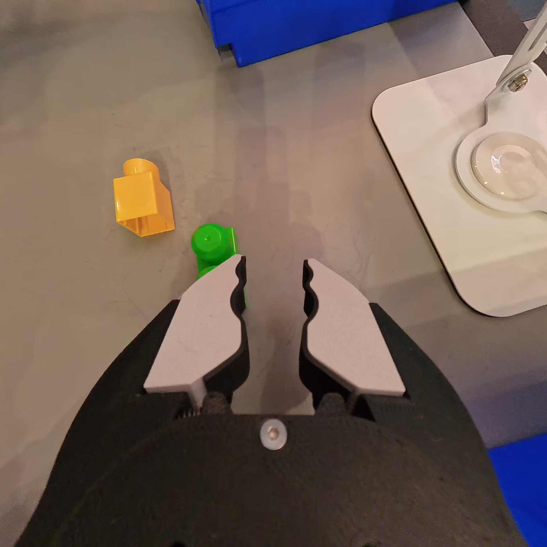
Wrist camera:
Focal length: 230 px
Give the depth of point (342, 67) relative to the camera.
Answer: 23.4 cm
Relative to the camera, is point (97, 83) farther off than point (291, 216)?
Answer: yep
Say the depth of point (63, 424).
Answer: 17.2 cm
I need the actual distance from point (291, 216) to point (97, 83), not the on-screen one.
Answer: 25.3 cm
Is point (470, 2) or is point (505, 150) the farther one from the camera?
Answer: point (470, 2)
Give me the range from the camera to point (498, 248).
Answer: 18.6 cm
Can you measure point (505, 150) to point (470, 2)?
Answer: 19.2 cm
